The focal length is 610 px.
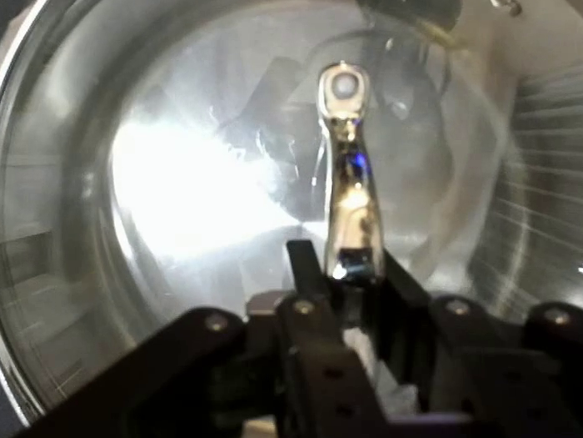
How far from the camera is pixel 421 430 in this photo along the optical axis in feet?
0.317

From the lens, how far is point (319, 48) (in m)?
0.301

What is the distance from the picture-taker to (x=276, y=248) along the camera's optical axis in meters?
0.315

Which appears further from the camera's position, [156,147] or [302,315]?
[156,147]

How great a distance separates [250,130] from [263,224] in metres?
0.048

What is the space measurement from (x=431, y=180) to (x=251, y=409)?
0.204 m

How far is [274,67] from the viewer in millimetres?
302

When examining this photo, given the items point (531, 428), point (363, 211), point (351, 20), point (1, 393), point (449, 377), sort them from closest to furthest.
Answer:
point (531, 428)
point (449, 377)
point (363, 211)
point (351, 20)
point (1, 393)

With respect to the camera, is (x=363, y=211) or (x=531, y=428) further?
(x=363, y=211)

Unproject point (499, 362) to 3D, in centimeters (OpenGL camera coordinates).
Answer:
(3.4, -2.4, -10.6)

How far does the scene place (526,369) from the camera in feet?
0.342

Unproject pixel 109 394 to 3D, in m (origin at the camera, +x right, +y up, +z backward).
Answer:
(-0.030, -0.029, -0.097)

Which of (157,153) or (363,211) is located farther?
(157,153)

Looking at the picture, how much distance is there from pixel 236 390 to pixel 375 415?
0.125 ft

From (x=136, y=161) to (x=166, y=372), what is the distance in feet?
0.707

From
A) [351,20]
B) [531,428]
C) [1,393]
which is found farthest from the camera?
[1,393]

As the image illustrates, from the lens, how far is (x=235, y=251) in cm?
31.4

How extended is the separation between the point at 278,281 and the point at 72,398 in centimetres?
22.2

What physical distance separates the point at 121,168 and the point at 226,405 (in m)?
0.205

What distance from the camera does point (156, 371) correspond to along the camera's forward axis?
0.339 feet

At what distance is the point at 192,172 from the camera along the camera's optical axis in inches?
12.11

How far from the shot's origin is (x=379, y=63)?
0.299 metres

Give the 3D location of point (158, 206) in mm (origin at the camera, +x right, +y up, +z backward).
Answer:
(-68, 6, -307)
